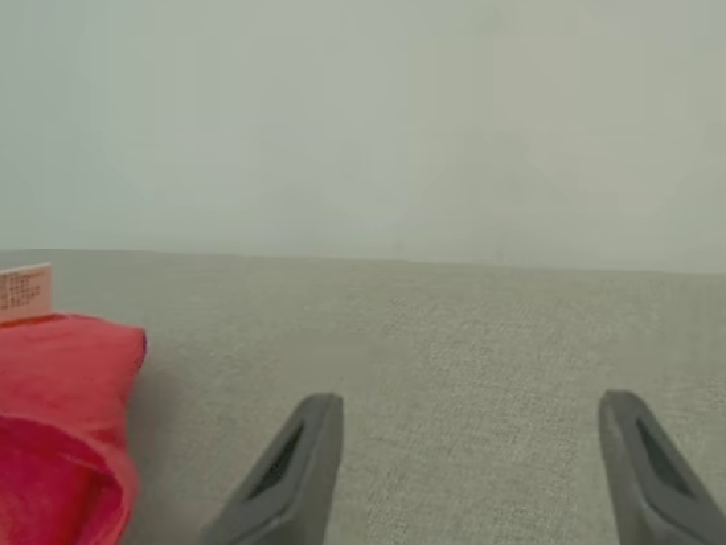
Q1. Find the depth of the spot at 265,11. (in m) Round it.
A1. 0.57 m

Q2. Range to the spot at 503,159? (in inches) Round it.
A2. 21 in

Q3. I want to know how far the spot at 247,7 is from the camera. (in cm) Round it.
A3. 57 cm

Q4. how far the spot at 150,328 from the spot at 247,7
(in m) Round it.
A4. 0.31 m

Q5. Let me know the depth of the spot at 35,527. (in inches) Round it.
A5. 8 in

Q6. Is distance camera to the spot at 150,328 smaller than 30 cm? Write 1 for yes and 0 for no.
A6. 0

